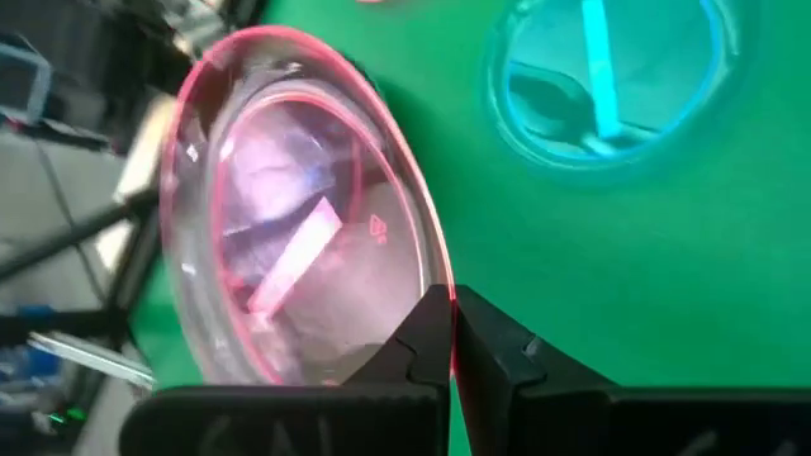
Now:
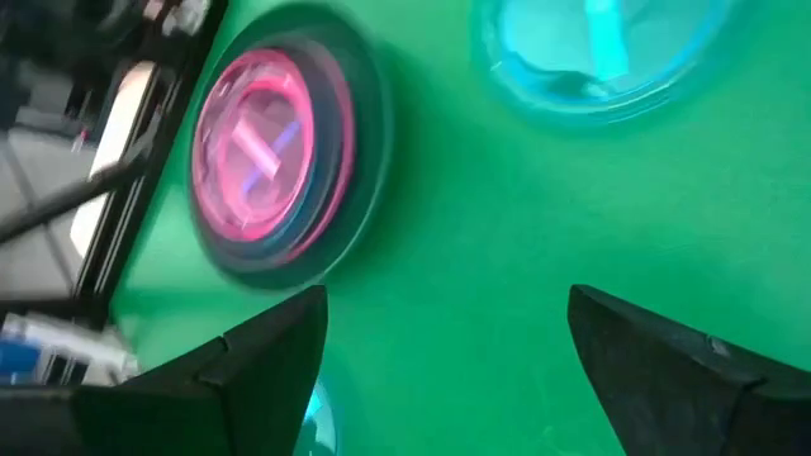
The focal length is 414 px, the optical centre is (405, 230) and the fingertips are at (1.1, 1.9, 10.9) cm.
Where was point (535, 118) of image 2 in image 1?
[538, 170]
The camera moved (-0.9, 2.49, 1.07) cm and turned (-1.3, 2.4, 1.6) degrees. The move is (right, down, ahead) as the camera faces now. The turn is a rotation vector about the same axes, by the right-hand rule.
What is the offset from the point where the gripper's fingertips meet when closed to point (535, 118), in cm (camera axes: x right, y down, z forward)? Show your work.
In image 1: (538, 170)
Lens distortion: small
Corrected for the turn = (538, 170) rotated by (1.3, -2.4, -1.6) degrees = (518, 158)
Disparity in y = 158 - 118 = 40 px
Pixels from centre = 158 - 230 = -72 px
Depth = (focal length · move down - pixels from centre · move ahead) / disparity = (414 · 2.49 - (-72) · 1.07) / 40 = (1030.86 - (-77.04)) / 40 = 1107.9 / 40 = 27.7 cm
Right of the camera = (x - centre x) · depth / focal length = (535 - 405) · 27.7 / 414 = 8.7 cm
Down from the camera = (y - centre y) · depth / focal length = (118 - 230) · 27.7 / 414 = -7.5 cm
From the fingertips = (right, down, depth) - fingertips = (8.7, -7.5, 27.7) - (1.1, 1.9, 10.9) = (7.6, -9.4, 16.8) cm
Would closing now pinch that exact spot? no
